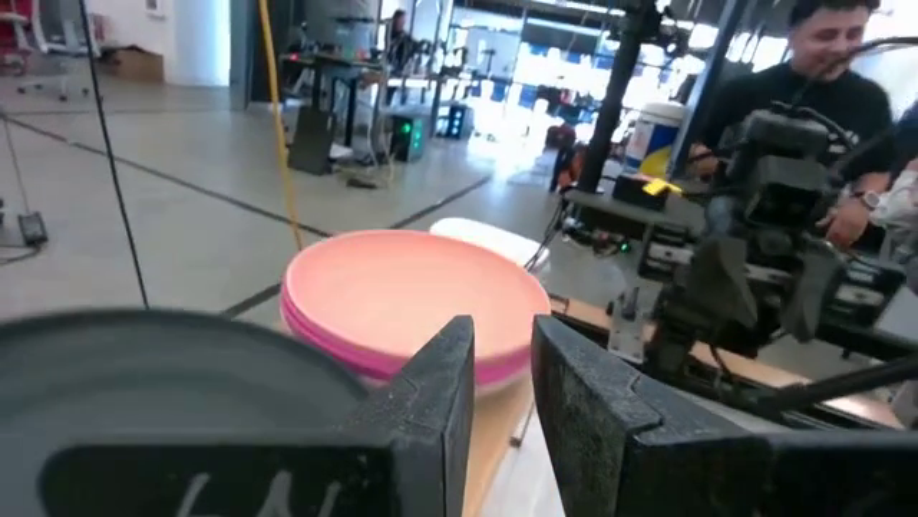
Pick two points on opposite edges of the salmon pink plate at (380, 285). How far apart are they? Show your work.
Physical size ≈ 19.0 cm
Opposite edges: (285, 284), (550, 306)
Apparent size = sqrt((550 - 285)^2 + (306 - 284)^2) = 266 px
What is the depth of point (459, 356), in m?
0.08
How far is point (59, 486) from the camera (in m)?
0.04
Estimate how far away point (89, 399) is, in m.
0.22
